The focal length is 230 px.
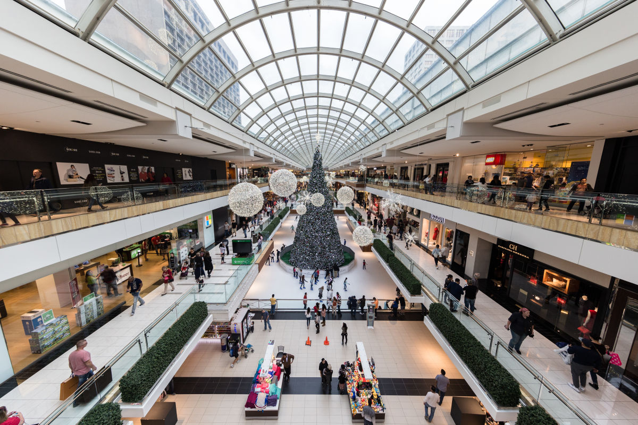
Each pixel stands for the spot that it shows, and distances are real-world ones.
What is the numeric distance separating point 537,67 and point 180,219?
1420 cm

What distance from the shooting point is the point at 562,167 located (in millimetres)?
10258

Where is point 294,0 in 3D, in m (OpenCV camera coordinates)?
(-1.06, -9.28, 10.24)

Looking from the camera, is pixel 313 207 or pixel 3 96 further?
pixel 313 207

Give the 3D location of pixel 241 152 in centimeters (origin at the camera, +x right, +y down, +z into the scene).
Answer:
(-681, -526, 2062)

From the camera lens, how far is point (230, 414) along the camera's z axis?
763 centimetres

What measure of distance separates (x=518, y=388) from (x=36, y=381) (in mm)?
11755

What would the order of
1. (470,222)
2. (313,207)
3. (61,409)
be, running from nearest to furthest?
(61,409), (470,222), (313,207)

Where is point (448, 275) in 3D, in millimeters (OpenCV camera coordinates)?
(5471, 2652, 9867)

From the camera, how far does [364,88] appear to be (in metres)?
17.8

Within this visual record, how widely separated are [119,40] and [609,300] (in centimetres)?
1667

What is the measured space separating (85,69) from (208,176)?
57.9ft

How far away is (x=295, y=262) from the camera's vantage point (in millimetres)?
17188

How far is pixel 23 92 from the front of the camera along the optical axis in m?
4.89

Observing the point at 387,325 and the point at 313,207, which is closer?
the point at 387,325

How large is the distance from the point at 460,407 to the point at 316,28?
17.5 metres

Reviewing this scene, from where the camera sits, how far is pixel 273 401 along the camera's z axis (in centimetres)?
756

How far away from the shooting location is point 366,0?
1029 cm

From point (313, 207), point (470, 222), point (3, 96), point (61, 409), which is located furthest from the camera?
point (313, 207)

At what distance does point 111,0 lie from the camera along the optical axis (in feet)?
20.8

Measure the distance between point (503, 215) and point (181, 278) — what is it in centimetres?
1453

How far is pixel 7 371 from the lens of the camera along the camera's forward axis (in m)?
6.30

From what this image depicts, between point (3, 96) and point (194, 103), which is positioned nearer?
point (3, 96)
